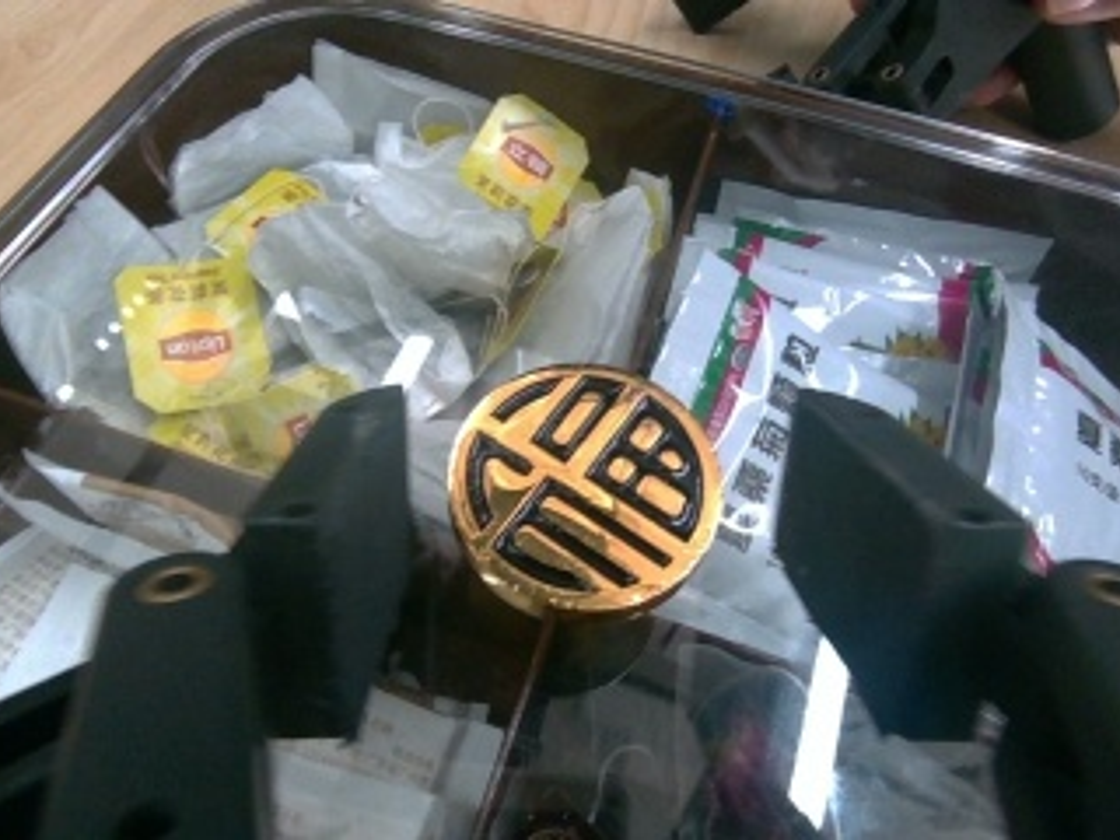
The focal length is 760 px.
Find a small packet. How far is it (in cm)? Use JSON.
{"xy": [187, 306], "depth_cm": 16.2}
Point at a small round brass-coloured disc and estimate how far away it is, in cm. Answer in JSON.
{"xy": [582, 484], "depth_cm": 9.1}
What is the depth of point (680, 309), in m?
0.14
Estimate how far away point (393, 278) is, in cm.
15.6
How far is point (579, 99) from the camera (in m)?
0.19
